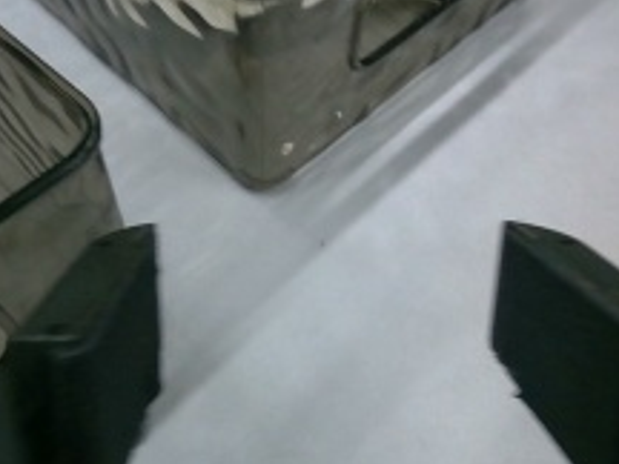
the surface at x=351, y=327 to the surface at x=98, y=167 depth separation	6.0 centimeters.
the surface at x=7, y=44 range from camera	11.9 centimeters.
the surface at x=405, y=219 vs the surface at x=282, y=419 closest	The surface at x=282, y=419.
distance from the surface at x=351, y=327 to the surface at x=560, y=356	9.1 centimeters.
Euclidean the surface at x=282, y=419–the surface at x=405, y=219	7.1 centimeters.
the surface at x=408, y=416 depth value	16.1 centimeters.
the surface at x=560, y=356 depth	8.4 centimeters.
